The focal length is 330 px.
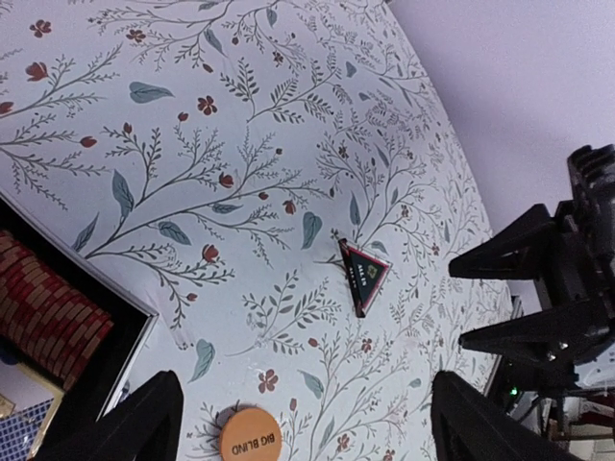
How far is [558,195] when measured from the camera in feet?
1.640

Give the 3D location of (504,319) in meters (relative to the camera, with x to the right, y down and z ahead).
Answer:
(0.382, 0.179, 0.534)

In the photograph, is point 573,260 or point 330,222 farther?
point 330,222

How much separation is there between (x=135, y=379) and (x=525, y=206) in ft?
2.238

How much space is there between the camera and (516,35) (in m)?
0.452

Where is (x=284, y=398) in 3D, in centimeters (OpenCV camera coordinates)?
(-1.4, 12.1, 20.9)

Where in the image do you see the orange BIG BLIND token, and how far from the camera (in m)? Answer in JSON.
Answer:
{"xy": [250, 435], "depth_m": 0.177}

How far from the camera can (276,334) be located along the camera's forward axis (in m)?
0.218

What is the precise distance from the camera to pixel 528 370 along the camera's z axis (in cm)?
44.1

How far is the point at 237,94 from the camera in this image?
246mm

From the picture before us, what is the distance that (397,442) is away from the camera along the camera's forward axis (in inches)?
10.64

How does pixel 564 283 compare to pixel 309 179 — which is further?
pixel 309 179

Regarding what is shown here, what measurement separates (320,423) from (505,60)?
0.649 meters

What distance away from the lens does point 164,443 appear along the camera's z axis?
78 millimetres

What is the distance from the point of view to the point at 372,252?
0.983ft

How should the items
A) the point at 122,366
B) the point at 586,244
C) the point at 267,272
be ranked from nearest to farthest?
the point at 122,366 → the point at 586,244 → the point at 267,272

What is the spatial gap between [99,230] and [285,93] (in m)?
0.200

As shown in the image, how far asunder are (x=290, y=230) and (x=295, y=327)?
73 millimetres
